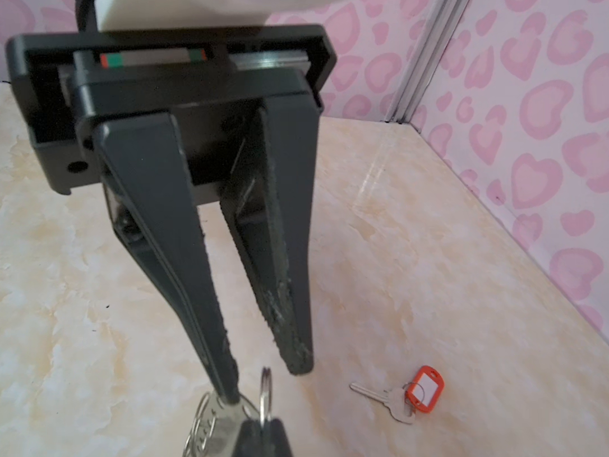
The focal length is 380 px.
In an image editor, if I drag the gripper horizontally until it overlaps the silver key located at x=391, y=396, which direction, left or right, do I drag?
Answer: right
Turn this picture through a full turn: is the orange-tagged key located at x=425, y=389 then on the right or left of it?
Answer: right
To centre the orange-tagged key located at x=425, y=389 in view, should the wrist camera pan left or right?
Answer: right
